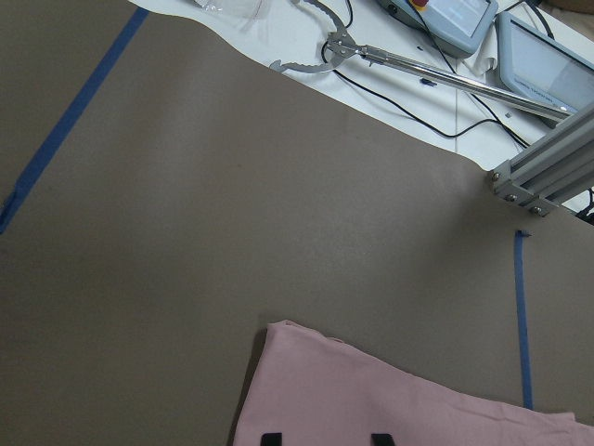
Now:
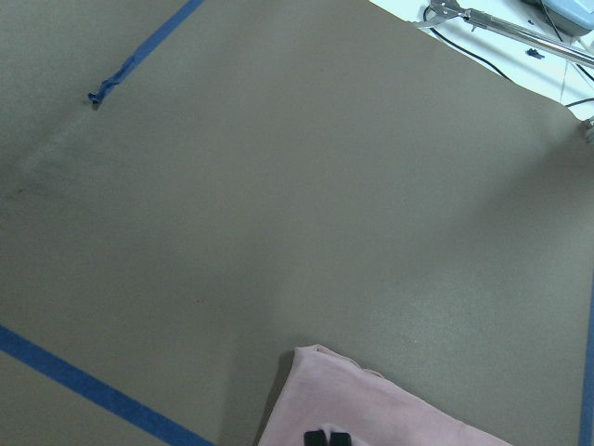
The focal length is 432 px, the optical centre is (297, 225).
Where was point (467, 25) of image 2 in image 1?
[364, 61]
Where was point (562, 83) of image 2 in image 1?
[455, 108]
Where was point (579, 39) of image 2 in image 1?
[463, 61]
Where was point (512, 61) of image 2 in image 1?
[409, 93]
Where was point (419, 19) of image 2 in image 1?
[319, 61]
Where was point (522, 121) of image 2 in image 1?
[435, 180]
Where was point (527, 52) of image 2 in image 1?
[421, 81]
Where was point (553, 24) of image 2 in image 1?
[440, 48]
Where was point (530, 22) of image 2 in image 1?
[419, 48]
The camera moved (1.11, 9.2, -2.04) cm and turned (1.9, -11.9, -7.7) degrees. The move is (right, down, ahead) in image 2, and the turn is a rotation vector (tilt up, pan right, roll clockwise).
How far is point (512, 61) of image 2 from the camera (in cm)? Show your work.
Match in image 1: (409, 93)
Lens distortion: small
With the camera's turn undone = (409, 93) rotated by (-1.9, 11.9, 7.7) degrees = (528, 122)
Parallax in y = 122 - 61 = 61 px
Pixels from centre = 122 - 225 = -103 px
Depth = (focal length * move down - pixels from centre * move ahead) / parallax = (432 * 9.2 - (-103) * (-2.04)) / 61 = (3974.4 - 210.12) / 61 = 3764.28 / 61 = 61.7 cm
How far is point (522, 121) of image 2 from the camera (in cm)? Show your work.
Match in image 1: (435, 180)
Lens distortion: small
With the camera's turn undone = (435, 180) rotated by (-1.9, 11.9, 7.7) degrees = (546, 218)
Parallax in y = 218 - 121 = 97 px
Pixels from centre = 218 - 225 = -7 px
Depth = (focal length * move down - pixels from centre * move ahead) / parallax = (432 * 9.2 - (-7) * (-2.04)) / 97 = (3974.4 - 14.28) / 97 = 3960.12 / 97 = 40.8 cm
